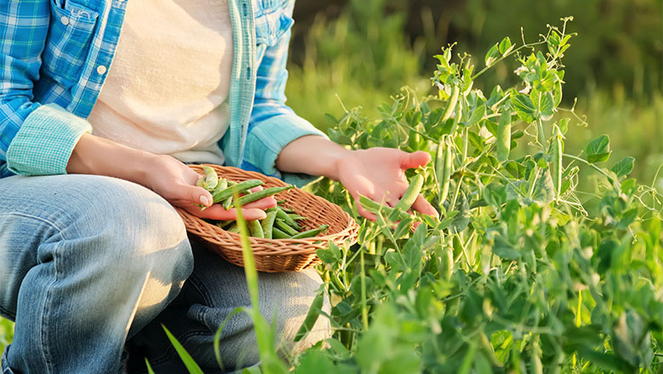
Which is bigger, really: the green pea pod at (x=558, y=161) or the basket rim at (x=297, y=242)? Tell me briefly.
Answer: In real life, the basket rim.
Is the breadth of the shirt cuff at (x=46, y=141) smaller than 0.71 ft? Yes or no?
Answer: yes
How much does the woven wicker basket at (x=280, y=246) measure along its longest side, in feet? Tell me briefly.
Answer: close to 0.7 ft
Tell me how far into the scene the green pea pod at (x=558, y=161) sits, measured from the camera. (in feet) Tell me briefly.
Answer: Approximately 4.1 ft.
